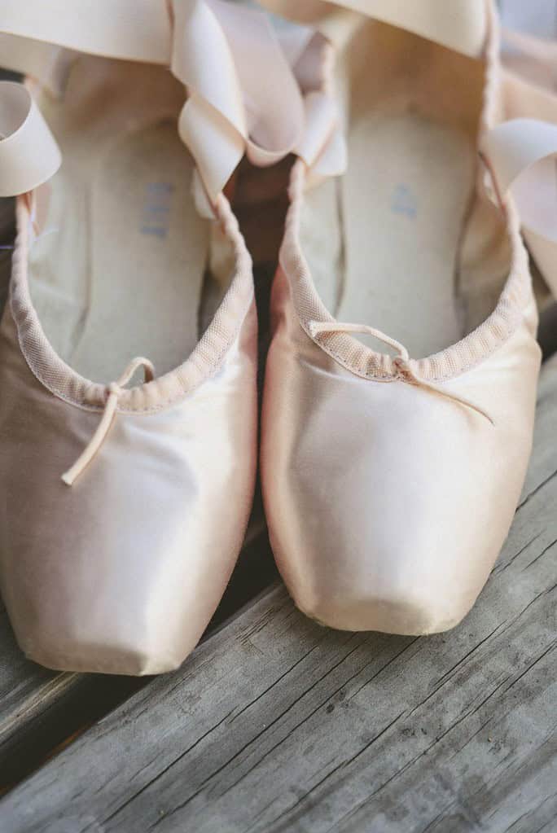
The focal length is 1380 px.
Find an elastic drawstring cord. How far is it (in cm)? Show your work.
Pixel: (397, 361)
Edges: (312, 321), (493, 423)
Size in pixels = √((493 − 312)² + (423 − 321)²) = 208 px
Real size ≈ 5.8 cm
Depth = focal length × real size ÷ size in pixels = 1380 × 5.8 ÷ 208 = 38.5 cm
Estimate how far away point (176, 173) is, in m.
0.48
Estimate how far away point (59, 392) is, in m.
0.38
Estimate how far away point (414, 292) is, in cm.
45.1
